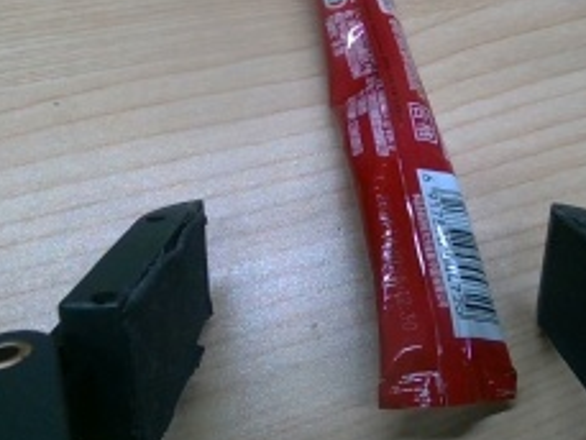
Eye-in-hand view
Input: Work out how long the barcode label near column 474, row 318 is.
Output: 0.033 m
Input: please estimate depth for the barcode label near column 474, row 318
Output: 0.096 m
